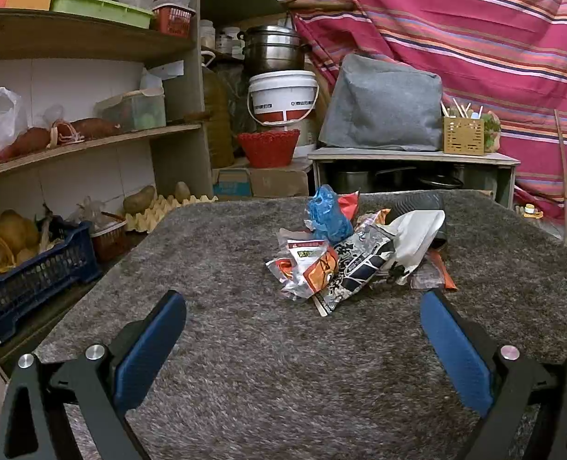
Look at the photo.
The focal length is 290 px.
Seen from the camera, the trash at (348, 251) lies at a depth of 0.32 m.
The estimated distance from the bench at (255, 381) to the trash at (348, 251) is 0.18 m.
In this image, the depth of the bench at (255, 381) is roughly 0.20 m.
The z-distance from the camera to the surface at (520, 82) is 0.87 m.
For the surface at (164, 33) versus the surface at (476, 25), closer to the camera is the surface at (164, 33).
